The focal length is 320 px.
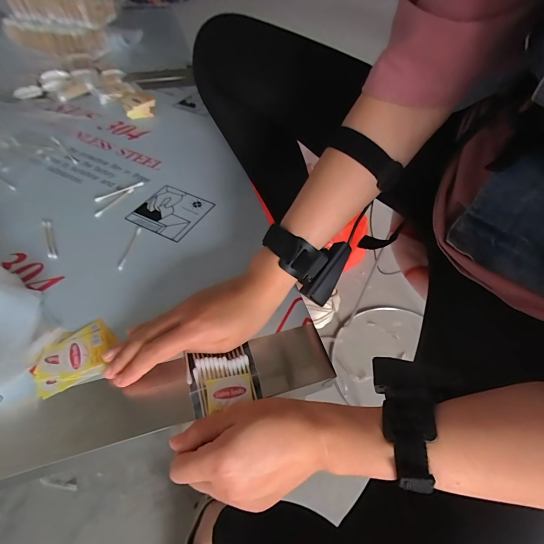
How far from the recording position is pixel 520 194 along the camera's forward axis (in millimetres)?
278

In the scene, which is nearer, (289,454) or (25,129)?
(289,454)

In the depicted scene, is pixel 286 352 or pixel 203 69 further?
pixel 203 69

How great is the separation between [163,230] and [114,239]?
61 mm

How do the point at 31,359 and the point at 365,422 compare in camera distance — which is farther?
the point at 31,359

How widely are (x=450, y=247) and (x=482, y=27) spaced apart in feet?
0.57

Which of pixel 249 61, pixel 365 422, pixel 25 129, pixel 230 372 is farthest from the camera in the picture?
pixel 25 129

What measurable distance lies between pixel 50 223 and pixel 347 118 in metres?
0.39

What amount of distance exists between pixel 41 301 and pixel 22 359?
0.06 metres

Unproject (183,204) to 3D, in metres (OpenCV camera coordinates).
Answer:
(-0.126, -0.096, 0.450)

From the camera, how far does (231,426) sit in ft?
0.80

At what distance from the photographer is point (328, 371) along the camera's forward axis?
0.30 m

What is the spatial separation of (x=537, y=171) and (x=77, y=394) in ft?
1.45

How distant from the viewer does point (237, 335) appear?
28.9 centimetres

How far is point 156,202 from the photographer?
451mm

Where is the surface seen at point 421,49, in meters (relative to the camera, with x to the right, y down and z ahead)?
(0.105, -0.157, 0.222)

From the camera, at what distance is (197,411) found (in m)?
0.28

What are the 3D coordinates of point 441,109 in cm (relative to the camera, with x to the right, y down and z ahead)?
(13.8, -13.2, 25.7)

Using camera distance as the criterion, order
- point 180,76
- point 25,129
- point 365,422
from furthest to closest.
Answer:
point 180,76 > point 25,129 > point 365,422

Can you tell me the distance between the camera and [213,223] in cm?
43.7

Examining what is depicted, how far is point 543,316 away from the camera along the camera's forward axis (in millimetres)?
263

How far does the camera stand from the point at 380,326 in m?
0.84

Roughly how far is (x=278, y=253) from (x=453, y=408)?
18.3 cm
